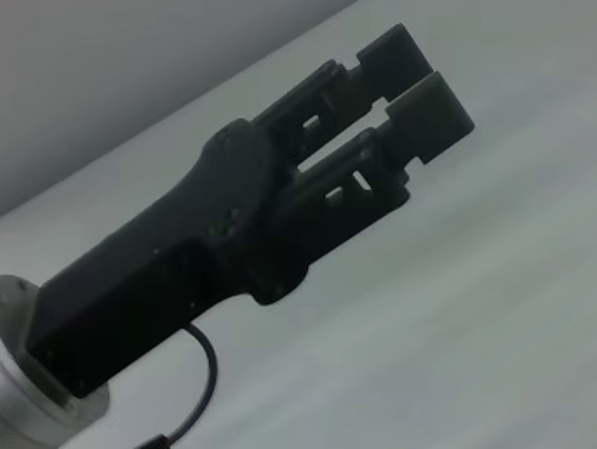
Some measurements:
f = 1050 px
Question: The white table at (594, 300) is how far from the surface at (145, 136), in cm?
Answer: 35.3 cm

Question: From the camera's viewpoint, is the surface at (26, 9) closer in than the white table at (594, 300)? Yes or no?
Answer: no

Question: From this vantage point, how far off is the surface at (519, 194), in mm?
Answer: 483 mm

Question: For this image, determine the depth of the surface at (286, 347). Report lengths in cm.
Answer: 48.2 cm

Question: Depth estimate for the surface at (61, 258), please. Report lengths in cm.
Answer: 62.4 cm

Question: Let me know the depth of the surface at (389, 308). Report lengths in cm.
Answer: 46.8 cm

